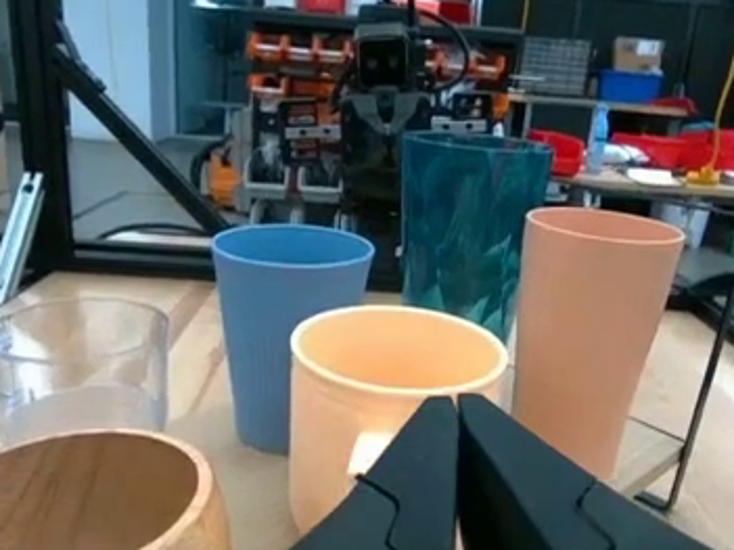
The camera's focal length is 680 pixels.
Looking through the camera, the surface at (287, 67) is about 2.33 metres away.
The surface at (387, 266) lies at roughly 0.76 metres from the camera.
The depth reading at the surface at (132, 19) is 4.97 metres.
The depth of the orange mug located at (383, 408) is 0.23 metres.
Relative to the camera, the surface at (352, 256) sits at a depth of 0.36 metres.
